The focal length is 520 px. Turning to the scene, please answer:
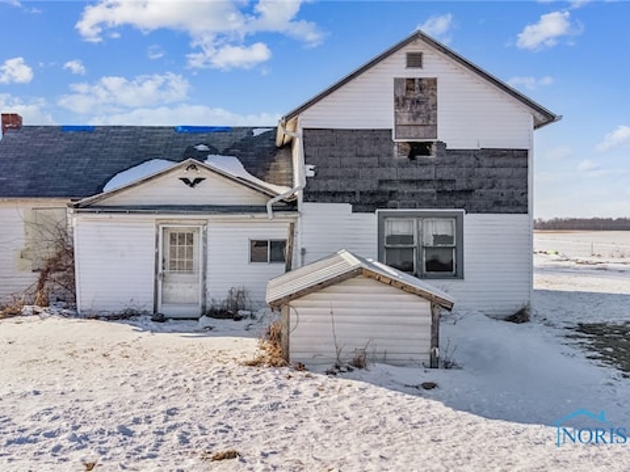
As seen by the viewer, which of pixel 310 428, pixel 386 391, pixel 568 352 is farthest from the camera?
pixel 568 352

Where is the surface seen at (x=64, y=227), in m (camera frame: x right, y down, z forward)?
(-7.14, -0.24, 14.48)

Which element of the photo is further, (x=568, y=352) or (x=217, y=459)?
(x=568, y=352)

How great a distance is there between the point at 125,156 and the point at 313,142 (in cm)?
692

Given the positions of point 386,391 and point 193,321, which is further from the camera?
point 193,321

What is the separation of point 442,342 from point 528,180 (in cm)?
526

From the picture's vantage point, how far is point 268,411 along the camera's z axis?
20.8 feet

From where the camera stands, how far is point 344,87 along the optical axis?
498 inches

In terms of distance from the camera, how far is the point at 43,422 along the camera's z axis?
564 centimetres

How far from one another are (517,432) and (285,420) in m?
2.61

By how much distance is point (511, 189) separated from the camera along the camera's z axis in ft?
42.7

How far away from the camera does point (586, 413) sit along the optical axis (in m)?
6.81

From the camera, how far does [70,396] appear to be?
655cm

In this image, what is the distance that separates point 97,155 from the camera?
53.0 feet

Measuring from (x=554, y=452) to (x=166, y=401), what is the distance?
4.42m

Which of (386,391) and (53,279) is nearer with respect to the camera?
(386,391)

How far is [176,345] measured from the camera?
31.8 ft

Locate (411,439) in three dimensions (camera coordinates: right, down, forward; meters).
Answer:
(1.02, 2.18, 5.70)

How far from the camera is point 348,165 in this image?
41.6 ft

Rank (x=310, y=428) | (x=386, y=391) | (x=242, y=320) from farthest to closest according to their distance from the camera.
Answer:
(x=242, y=320), (x=386, y=391), (x=310, y=428)

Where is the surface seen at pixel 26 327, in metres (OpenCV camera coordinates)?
(-6.36, 2.01, 11.13)

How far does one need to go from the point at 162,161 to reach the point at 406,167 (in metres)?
7.47

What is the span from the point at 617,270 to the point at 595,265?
3.26m
